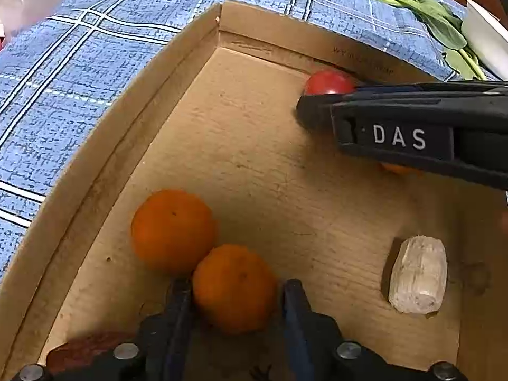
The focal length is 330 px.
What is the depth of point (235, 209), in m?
0.152
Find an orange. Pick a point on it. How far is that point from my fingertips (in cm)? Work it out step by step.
Where the fingertips would meet: pixel (237, 288), depth ≈ 13.1 cm
Orange: pixel (173, 228), depth ≈ 11.6 cm
Forward = object depth - fingertip depth = 11.6 - 13.1 = -1.5 cm
Right of the fingertips ≈ -2.3 cm
Down from the fingertips ≈ -2.6 cm
Straight-line distance = sqrt(forward^2 + right^2 + down^2) = sqrt((-1.5)^2 + (-2.3)^2 + (-2.6)^2) = 3.8 cm
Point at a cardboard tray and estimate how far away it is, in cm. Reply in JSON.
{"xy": [206, 123], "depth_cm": 17.6}
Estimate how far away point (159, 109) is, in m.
0.165
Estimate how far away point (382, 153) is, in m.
0.093
